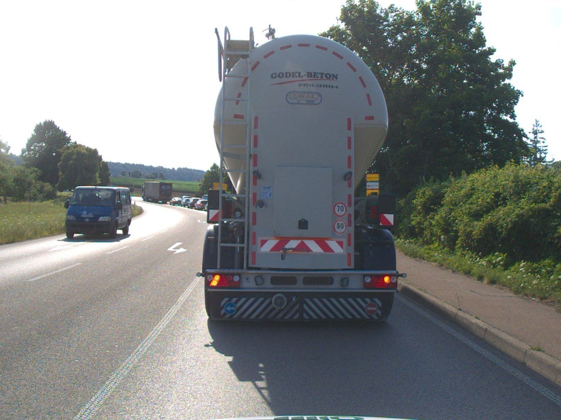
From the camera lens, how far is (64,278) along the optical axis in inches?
454

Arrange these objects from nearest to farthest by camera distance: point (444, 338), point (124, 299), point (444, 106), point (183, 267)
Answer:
point (444, 338) < point (124, 299) < point (183, 267) < point (444, 106)

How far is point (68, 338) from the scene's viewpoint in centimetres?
646

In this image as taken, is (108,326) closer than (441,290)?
Yes

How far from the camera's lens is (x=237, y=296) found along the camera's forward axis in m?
7.12

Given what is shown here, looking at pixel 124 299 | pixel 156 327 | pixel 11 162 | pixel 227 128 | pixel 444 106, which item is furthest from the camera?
pixel 11 162

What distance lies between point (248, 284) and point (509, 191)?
27.0 ft

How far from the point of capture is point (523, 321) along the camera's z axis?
7051 mm

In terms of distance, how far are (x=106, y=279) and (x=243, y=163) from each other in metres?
4.84

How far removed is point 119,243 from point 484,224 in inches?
536

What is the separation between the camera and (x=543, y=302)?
8.65m

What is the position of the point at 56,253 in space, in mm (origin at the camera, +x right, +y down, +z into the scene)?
(-6663, 1234, 16929)

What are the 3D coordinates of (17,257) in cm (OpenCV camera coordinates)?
(-712, 123, 1544)

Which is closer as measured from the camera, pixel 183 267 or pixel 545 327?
pixel 545 327

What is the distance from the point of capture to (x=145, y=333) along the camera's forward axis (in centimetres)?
686

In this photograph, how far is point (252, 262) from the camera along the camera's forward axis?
683 cm

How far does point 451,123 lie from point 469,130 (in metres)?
1.09

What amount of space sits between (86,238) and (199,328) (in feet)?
59.4

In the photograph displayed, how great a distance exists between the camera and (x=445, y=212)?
1692 cm

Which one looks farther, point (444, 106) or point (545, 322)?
point (444, 106)

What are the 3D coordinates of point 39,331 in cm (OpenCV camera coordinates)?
(-286, 138, 677)

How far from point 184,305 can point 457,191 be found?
1054 cm

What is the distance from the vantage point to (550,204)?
11223 millimetres
